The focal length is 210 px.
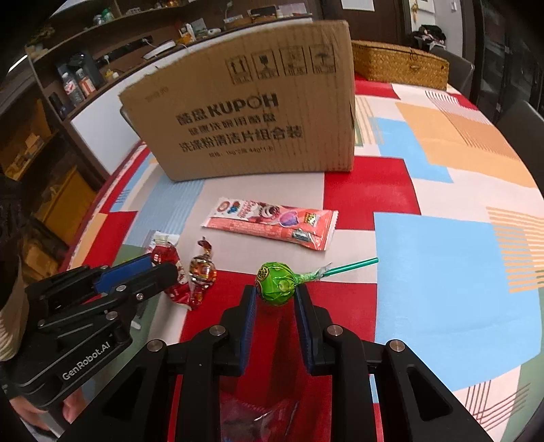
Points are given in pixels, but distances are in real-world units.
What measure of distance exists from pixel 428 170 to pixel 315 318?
0.218 metres

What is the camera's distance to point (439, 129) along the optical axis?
0.731ft

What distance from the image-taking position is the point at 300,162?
0.664 feet

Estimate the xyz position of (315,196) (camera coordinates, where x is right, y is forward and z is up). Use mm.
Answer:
(39, 197, 37)

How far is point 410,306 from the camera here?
0.124 metres

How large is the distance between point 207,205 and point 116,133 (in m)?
0.985

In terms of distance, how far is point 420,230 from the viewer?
15.2cm

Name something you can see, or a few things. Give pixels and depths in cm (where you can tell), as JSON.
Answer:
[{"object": "gold-red wrapped candy", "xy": [202, 272], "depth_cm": 16.4}, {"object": "wicker basket", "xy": [398, 65]}, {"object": "green lollipop", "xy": [274, 283], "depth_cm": 11.1}]

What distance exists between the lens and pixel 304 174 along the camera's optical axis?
0.215 metres

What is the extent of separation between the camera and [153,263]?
142 mm

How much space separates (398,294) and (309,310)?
86 mm

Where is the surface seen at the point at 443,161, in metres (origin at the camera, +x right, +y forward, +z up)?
(0.211, 0.187, 0.091)

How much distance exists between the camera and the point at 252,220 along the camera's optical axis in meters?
0.183

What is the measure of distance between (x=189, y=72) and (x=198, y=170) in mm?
125

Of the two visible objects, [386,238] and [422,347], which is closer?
[422,347]

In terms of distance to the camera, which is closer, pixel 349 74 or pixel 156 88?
pixel 349 74

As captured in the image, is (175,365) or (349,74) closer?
(175,365)

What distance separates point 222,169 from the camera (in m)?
0.229
